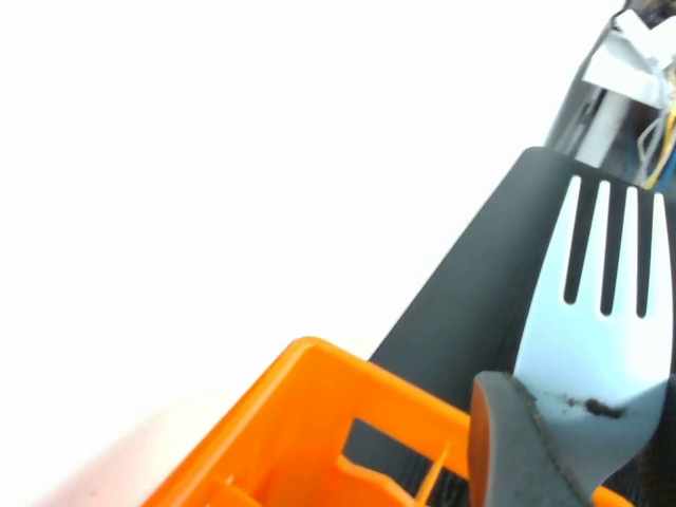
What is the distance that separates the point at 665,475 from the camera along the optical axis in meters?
0.11

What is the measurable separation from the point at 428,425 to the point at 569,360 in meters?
0.16

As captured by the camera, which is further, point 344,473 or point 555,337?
point 344,473

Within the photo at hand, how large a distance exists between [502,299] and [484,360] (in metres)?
0.08

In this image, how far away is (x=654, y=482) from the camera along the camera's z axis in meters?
0.11

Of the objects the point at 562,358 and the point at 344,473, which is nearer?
the point at 562,358

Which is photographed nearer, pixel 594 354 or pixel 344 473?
pixel 594 354

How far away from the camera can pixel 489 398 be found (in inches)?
3.92

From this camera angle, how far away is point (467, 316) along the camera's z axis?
57.8 centimetres

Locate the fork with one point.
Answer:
(606, 318)

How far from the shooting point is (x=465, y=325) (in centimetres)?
57.0

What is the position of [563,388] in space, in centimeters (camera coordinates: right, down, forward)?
(3.9, 2.2, 11.0)

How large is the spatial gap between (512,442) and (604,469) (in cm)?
3.6

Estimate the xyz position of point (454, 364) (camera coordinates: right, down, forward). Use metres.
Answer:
(0.102, 0.087, 0.537)

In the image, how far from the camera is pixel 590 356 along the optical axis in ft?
0.36

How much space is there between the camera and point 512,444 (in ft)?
0.28

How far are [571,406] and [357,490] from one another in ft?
0.66

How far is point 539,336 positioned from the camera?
113mm
